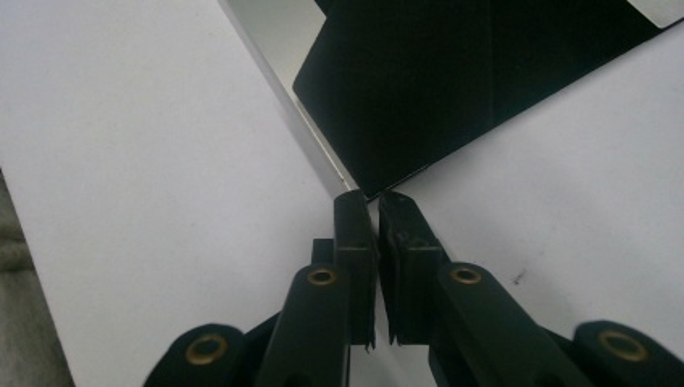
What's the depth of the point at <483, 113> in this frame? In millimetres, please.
~124mm.

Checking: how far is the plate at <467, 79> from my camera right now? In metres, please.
~0.123m.

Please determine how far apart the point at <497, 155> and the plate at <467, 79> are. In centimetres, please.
~2.9cm.

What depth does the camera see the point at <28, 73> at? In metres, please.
~0.138m.

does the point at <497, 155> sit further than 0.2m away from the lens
No.

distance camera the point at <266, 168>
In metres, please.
~0.122m.

